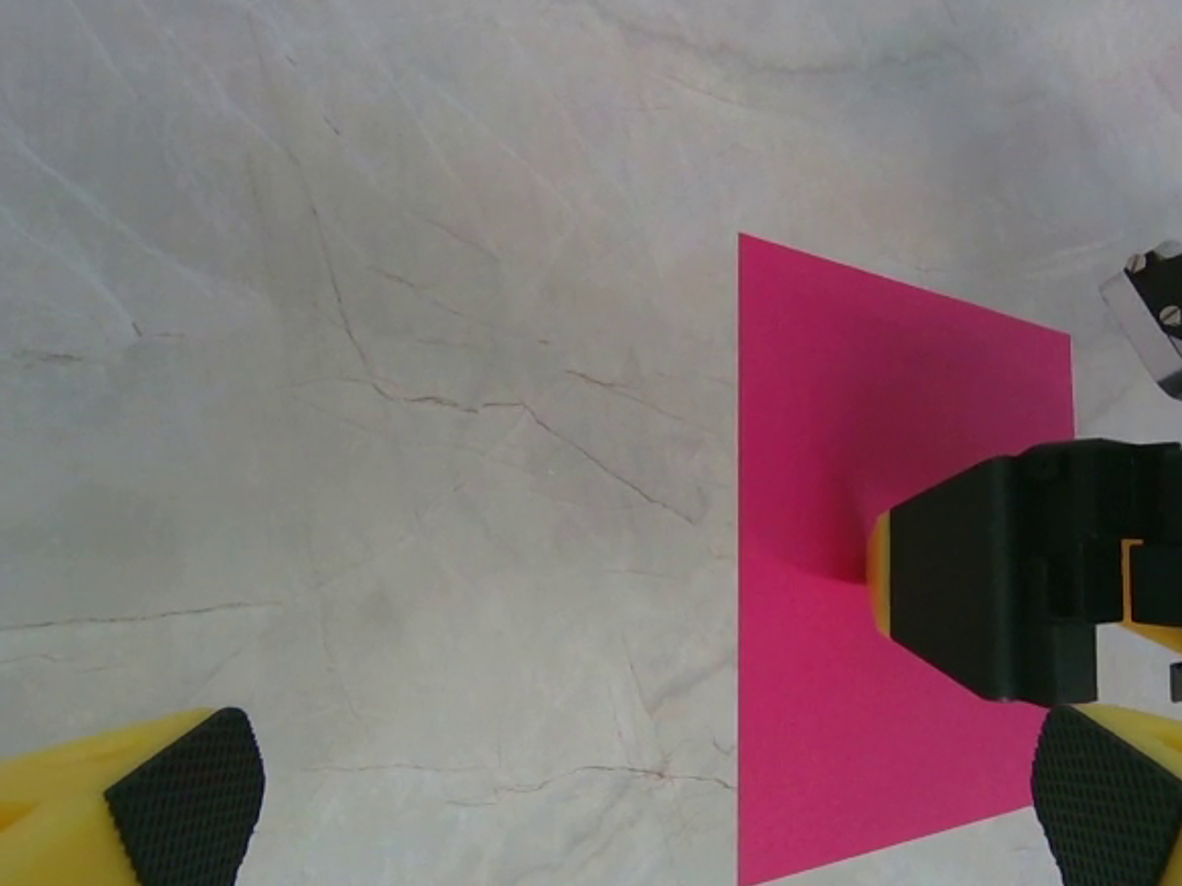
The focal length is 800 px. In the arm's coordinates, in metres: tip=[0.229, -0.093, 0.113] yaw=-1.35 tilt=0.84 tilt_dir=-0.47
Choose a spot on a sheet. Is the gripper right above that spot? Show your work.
Sheet: pixel (852, 728)
Where the gripper would land: (380, 670)
Offset right in the picture: about 0.147 m
Offset up in the picture: about -0.029 m
Picture right, in the arm's axes = (cos(yaw), sin(yaw)) = (cos(-1.35), sin(-1.35)) = (0.219, -0.976)
Picture up, in the arm's axes = (-sin(yaw), cos(yaw)) = (0.976, 0.219)
Move = offset right * picture right + offset up * picture up = 0.147 * (0.219, -0.976) + (-0.029) * (0.976, 0.219) = (0.004, -0.150) m
New position = tip + move = (0.229, -0.093) + (0.004, -0.150) = (0.233, -0.243) m
Length of the move = sqrt(0.004^2 + (-0.150)^2) = 0.150 m
Lined up (within 0.02 m)? 0.150 >= 0.02, so no
